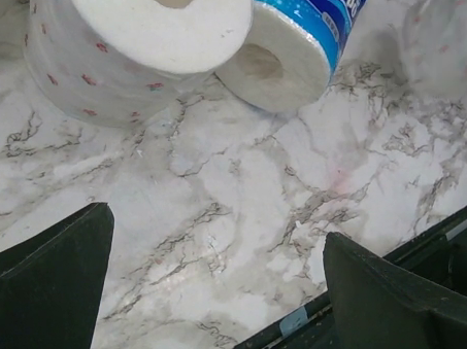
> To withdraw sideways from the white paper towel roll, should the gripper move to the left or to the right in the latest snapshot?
Right
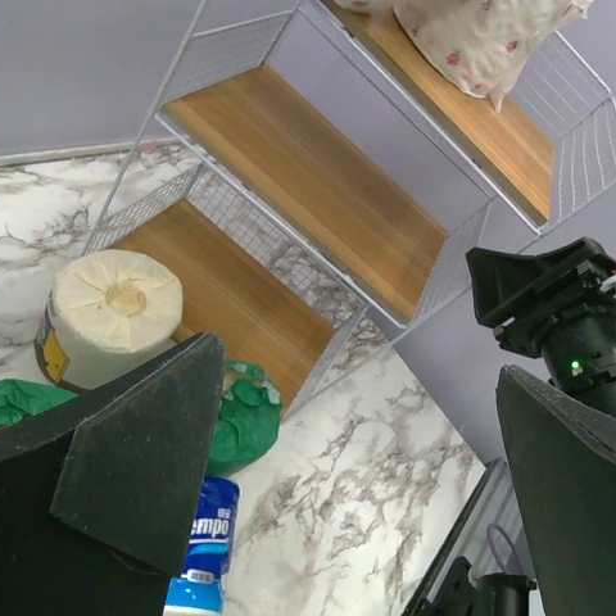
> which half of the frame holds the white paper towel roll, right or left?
Left
